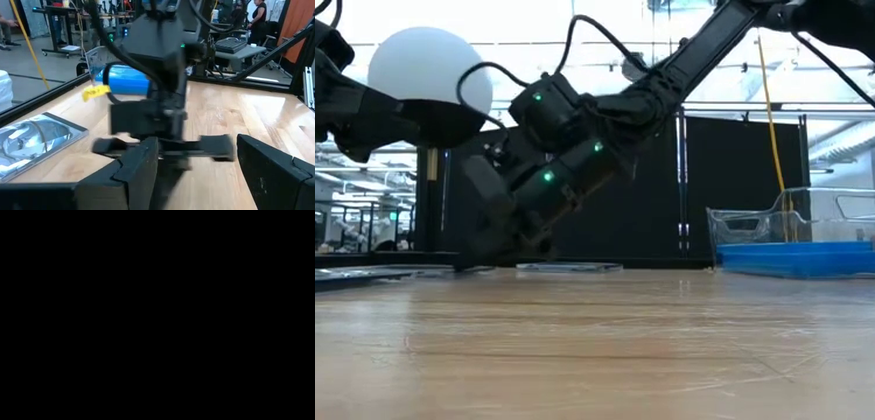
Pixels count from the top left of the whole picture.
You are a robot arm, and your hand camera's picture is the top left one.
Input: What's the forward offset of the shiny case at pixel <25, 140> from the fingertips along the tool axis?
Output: Approx. 18.1 cm.
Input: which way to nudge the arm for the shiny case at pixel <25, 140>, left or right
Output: Left.
